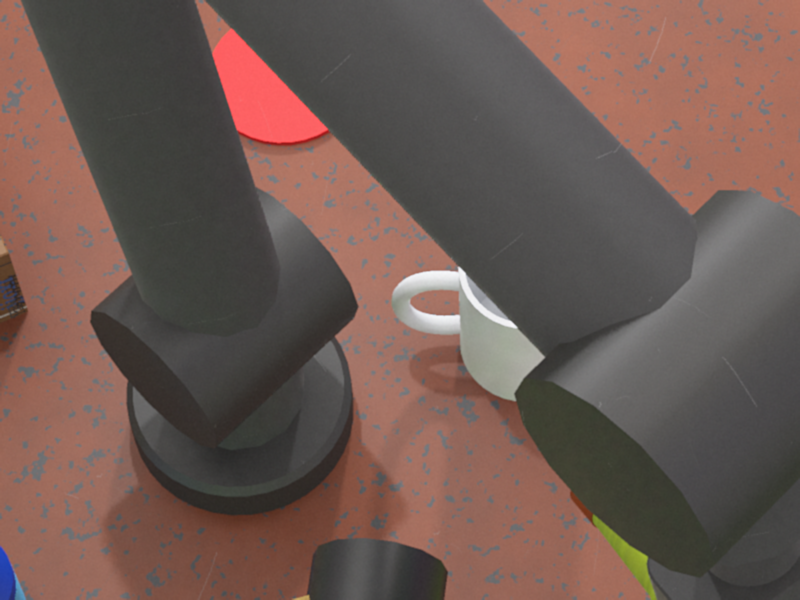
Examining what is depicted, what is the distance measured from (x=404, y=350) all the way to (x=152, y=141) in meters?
0.35

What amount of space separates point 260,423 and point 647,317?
0.56 m

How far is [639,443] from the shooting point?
0.95 m

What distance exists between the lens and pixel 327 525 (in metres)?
1.55

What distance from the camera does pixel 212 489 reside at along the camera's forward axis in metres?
1.52

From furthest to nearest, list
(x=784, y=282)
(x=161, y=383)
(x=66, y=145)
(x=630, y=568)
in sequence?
(x=66, y=145), (x=161, y=383), (x=630, y=568), (x=784, y=282)

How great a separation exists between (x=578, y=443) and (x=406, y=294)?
541mm

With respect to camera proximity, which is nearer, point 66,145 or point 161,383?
point 161,383

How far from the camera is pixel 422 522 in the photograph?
5.073 feet

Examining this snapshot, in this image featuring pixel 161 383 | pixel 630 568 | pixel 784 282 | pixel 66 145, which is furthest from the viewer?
pixel 66 145

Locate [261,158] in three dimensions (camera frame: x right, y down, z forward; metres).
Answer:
(-0.080, -0.081, 1.646)

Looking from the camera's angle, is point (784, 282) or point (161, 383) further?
point (161, 383)

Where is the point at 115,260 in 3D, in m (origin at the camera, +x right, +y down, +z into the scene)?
(-0.161, -0.022, 1.620)

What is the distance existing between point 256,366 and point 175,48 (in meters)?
0.24

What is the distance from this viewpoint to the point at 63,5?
1190 mm

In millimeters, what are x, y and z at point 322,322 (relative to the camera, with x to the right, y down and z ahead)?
(-39, 11, 1445)

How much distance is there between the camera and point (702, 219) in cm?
100.3

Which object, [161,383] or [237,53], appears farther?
[237,53]

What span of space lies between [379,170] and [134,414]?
0.56 meters

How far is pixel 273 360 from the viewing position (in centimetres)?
143.1

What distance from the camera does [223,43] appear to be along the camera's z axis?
1.68 metres

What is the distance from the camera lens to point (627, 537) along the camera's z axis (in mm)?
1024

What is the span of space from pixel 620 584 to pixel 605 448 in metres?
0.56
